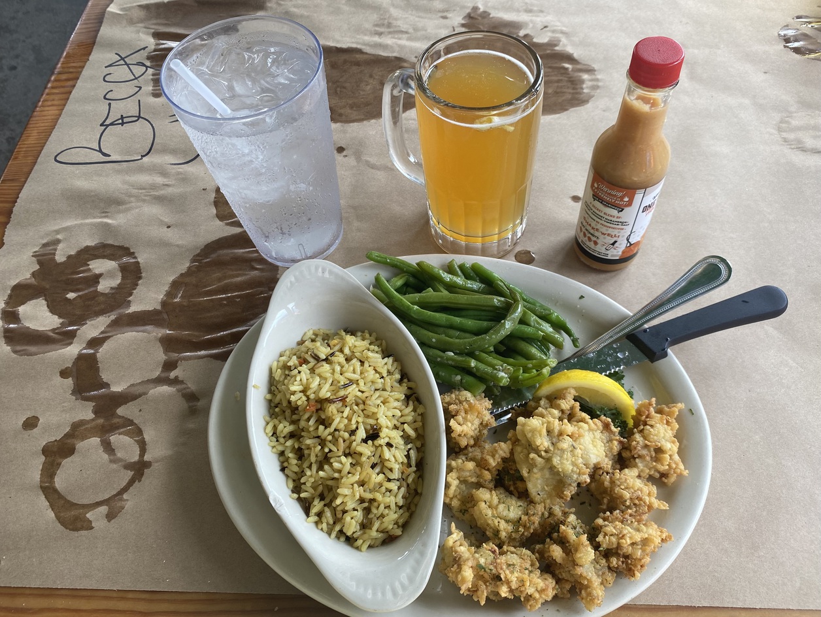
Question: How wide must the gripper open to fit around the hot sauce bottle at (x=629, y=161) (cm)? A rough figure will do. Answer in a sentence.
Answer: The estimated width of the hot sauce bottle at (x=629, y=161) is 4 cm.

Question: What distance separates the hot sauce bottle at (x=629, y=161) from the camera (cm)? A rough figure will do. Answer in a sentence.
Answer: In camera coordinates, the hot sauce bottle at (x=629, y=161) has a depth of 44 cm.

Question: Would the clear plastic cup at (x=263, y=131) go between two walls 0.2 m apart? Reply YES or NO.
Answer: YES

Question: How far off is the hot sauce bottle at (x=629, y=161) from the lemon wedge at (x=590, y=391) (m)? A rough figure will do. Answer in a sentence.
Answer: The hot sauce bottle at (x=629, y=161) lies at a distance from the lemon wedge at (x=590, y=391) of about 0.14 m.

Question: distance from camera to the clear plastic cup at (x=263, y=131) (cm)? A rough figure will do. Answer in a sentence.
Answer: The range from the camera to the clear plastic cup at (x=263, y=131) is 43 cm.

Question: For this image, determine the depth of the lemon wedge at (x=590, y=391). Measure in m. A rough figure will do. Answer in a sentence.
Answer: The lemon wedge at (x=590, y=391) has a depth from the camera of 0.43 m.

